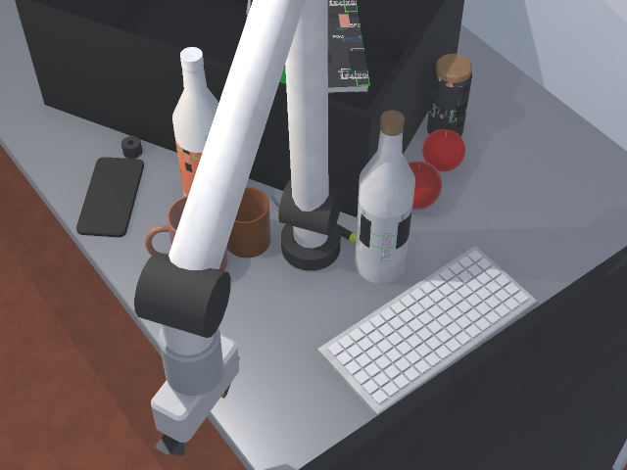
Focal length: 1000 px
Seen from the camera, which is farther off, the gear seen at [131, 147] or the bottle seen at [385, 207]?
The gear
What's the length of the vector from the gear seen at [131, 147] to the bottle seen at [385, 207], in m?
~0.49m
How much farther from the camera is the point at [209, 7] than the keyboard seen at [426, 329], in m?
~0.47m
